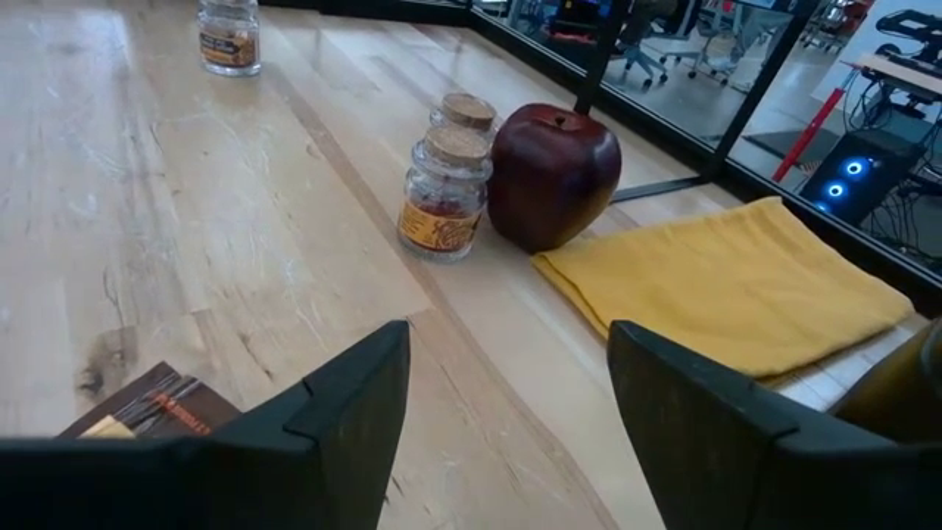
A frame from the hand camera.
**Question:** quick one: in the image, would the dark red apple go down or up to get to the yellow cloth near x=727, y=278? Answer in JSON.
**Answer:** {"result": "down"}

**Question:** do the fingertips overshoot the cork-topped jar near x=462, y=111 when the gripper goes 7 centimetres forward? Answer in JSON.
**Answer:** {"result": false}

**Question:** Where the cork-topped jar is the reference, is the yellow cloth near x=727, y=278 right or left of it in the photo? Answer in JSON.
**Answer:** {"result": "right"}

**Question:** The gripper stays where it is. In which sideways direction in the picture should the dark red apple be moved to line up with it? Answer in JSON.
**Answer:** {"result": "left"}

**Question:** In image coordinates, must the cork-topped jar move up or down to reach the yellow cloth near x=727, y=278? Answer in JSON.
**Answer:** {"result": "down"}

